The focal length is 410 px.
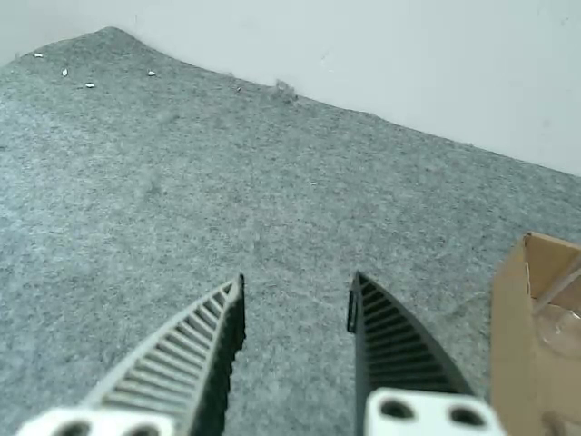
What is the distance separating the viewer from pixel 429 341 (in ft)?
0.30

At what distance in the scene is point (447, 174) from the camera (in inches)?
15.59

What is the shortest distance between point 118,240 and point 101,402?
0.23 meters

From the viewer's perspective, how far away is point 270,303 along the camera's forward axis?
0.27 meters

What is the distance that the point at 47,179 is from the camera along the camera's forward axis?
0.33 meters

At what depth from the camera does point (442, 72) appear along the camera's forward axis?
421mm

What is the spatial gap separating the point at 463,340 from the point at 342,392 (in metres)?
0.09

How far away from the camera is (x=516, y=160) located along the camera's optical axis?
429 mm

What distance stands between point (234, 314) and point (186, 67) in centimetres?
44.2

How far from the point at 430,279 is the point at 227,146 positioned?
0.714ft

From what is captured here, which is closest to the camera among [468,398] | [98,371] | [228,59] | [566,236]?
[468,398]

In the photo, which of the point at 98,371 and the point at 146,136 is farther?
the point at 146,136

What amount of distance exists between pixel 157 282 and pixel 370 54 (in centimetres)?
32.6

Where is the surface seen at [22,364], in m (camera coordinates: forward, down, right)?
(0.226, 0.079, -0.148)

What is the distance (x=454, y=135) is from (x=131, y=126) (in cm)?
34.4

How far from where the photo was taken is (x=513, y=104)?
414mm

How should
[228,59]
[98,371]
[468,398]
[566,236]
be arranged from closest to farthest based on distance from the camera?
[468,398] < [98,371] < [566,236] < [228,59]

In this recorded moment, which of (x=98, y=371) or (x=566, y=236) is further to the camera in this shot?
(x=566, y=236)

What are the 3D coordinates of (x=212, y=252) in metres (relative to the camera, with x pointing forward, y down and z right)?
(0.296, 0.023, -0.055)

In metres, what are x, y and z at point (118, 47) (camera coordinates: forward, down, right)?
(0.501, -0.212, -0.208)

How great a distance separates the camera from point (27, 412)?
20.9 cm

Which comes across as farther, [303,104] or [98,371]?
[303,104]

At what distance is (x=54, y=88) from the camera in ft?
1.40
